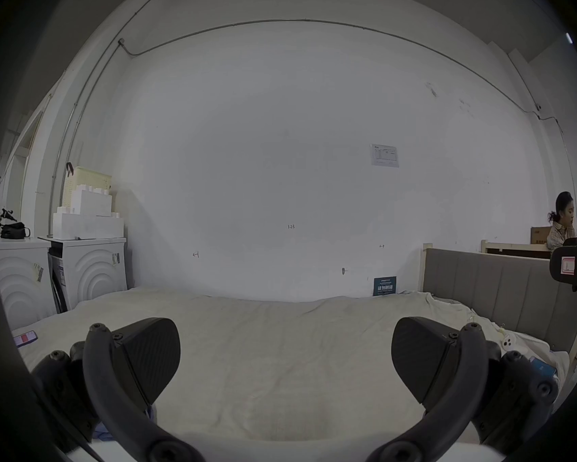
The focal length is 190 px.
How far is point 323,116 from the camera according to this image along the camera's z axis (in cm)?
120.3

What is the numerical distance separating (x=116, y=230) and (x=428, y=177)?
236.6cm

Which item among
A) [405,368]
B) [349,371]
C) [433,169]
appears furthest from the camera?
[433,169]

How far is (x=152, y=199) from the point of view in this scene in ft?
3.98

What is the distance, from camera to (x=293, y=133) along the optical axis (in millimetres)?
1206

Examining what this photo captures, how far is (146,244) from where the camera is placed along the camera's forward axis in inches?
47.65

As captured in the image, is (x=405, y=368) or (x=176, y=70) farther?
(x=176, y=70)

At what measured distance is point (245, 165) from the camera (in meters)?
1.21

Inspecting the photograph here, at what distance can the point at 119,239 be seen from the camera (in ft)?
3.40

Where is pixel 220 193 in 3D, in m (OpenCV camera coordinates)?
(-0.450, -0.248, 1.208)

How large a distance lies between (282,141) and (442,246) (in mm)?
1427

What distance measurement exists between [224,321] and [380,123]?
1.61 metres

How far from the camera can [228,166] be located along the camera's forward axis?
120.9 centimetres

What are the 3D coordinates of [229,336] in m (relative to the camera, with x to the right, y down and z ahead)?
(-0.232, 0.417, 0.664)

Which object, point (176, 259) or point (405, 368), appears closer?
point (405, 368)

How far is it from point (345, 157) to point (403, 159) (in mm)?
464

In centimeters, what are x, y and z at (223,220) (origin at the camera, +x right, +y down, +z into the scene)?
(-42.4, -6.9, 120.6)

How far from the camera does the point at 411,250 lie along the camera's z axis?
46.78 inches

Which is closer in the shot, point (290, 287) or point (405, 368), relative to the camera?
point (405, 368)

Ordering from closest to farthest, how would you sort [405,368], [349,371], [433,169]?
[405,368] < [349,371] < [433,169]

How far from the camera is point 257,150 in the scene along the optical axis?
3.964 ft

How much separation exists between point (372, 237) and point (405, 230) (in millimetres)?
270

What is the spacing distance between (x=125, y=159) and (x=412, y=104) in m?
2.55
